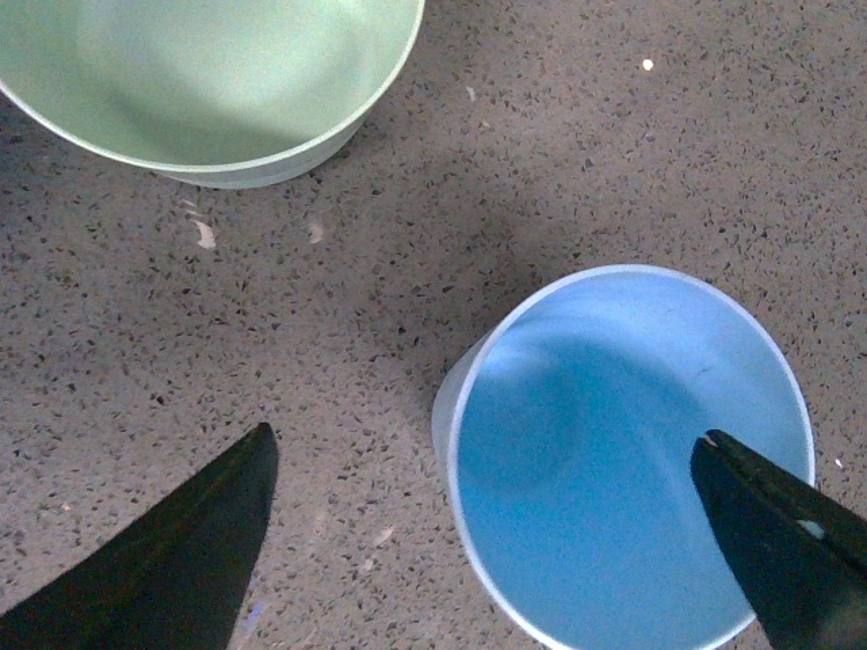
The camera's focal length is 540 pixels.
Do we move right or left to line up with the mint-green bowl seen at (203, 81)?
left

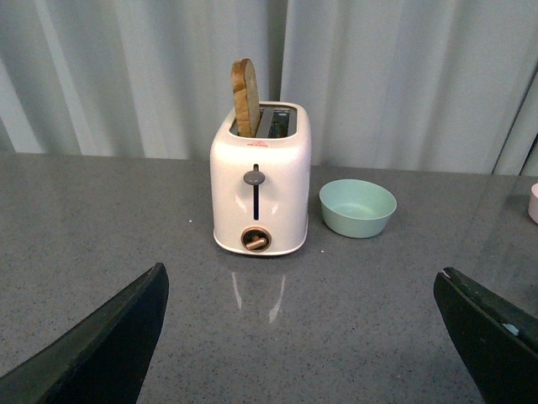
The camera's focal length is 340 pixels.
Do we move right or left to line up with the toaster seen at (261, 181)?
left

